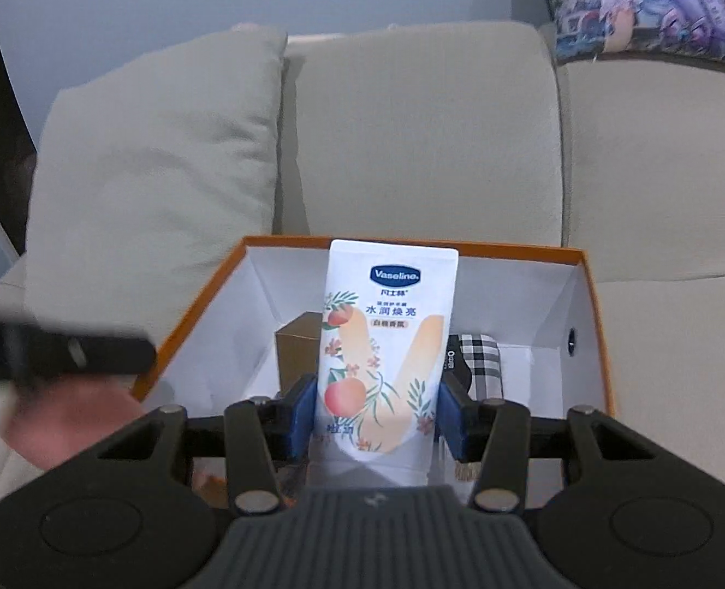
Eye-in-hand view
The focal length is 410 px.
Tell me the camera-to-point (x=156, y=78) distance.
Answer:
37.5 cm
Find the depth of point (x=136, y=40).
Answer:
59.6 cm
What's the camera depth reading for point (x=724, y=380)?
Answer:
26.3 cm
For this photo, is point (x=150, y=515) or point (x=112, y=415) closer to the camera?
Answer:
Point (x=150, y=515)
